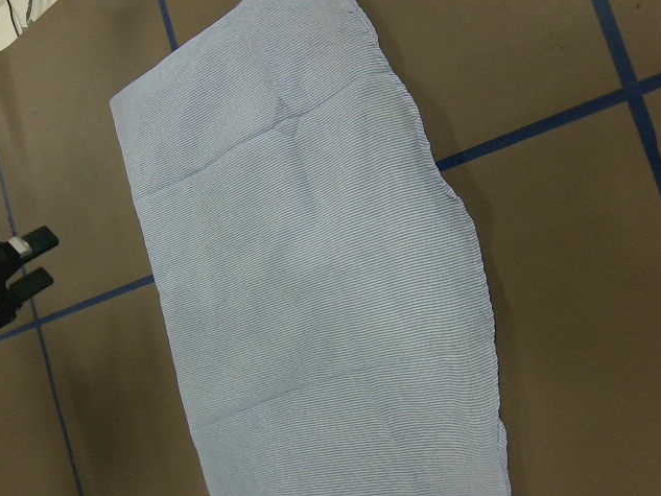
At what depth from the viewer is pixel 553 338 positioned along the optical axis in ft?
1.275

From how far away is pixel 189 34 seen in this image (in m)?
0.541

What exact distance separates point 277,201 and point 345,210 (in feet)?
0.261

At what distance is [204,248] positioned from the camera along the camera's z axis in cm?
55.2

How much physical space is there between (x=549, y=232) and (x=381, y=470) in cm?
26.7

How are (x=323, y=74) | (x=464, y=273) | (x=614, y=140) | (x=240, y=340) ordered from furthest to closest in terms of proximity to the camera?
(x=240, y=340) > (x=323, y=74) > (x=464, y=273) > (x=614, y=140)

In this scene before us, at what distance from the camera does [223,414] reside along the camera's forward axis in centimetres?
55.4

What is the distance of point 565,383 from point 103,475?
610 millimetres

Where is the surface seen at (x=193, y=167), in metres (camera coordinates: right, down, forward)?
(-0.156, -0.092, 0.550)

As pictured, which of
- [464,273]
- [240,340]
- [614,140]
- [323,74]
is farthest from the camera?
[240,340]

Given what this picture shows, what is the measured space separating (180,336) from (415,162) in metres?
0.347

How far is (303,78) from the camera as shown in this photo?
0.475m

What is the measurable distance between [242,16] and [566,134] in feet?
1.114

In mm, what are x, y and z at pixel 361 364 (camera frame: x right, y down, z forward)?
(30, 112, 463)

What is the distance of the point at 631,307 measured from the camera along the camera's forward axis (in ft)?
1.186

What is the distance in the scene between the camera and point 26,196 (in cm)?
70.8

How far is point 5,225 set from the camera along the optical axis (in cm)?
73.9

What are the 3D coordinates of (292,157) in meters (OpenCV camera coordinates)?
(-0.038, -0.092, 0.487)

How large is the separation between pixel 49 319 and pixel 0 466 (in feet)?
1.001

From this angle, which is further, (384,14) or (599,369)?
(384,14)

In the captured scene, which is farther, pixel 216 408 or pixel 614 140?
pixel 216 408

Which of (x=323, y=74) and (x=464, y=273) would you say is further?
(x=323, y=74)

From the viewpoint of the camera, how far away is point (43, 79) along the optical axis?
2.202ft
